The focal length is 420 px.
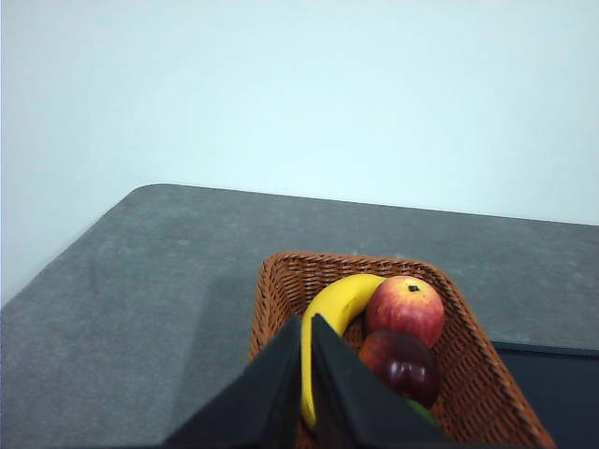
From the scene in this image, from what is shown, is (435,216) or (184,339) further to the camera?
(435,216)

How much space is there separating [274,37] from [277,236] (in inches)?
11.85

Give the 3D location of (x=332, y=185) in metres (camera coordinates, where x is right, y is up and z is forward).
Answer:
(0.046, 0.070, 0.757)

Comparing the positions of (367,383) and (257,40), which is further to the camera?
(257,40)

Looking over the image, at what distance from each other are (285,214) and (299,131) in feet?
0.469

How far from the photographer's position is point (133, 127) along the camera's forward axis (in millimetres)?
703

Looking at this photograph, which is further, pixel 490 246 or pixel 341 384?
pixel 490 246

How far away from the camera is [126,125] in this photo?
0.701m

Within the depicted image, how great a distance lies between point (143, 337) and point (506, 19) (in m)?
0.660

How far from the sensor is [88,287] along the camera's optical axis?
45.8 centimetres

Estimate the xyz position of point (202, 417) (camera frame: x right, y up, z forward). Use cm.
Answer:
(-1.8, -3.3, 7.4)

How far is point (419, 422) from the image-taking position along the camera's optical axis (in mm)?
72

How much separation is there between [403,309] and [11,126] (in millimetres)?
693

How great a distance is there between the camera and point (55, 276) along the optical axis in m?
0.469

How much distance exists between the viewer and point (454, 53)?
0.662 meters

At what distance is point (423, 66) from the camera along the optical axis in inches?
26.37

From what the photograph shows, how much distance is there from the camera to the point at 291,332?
4.25 inches
